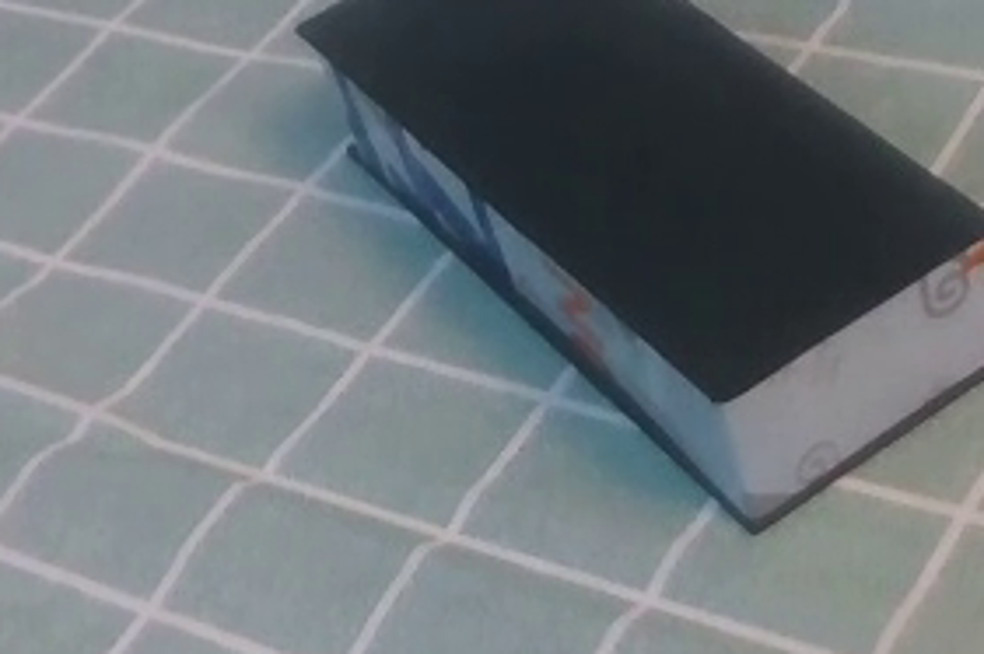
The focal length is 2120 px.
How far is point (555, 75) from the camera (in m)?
0.46
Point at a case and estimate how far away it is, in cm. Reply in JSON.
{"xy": [663, 201], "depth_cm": 43.0}
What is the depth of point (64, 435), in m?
0.47
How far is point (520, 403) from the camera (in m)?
0.45
